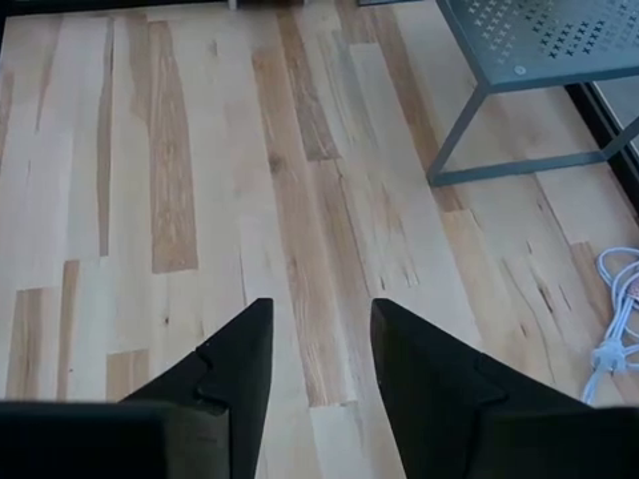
Prompt: Which lies at a shorter distance from the camera: the spot at pixel (258, 415) or the spot at pixel (12, 258)?
Response: the spot at pixel (258, 415)

Prompt: What's the spatial distance between the spot at pixel (451, 457) and the spot at pixel (233, 415)? In centimeters, please.
Response: 3.5 cm

Prompt: Distance of the spot at pixel (630, 92) from the lens? In centimeters, please.
Response: 57.1 cm

Prompt: How far is the spot at pixel (233, 415) from where the picture was taken? In centimeters, please.
Response: 5.8 cm

Prompt: Can you tell how far the spot at pixel (165, 342) is from the camera? In centimeters, please.
Response: 39.2 cm

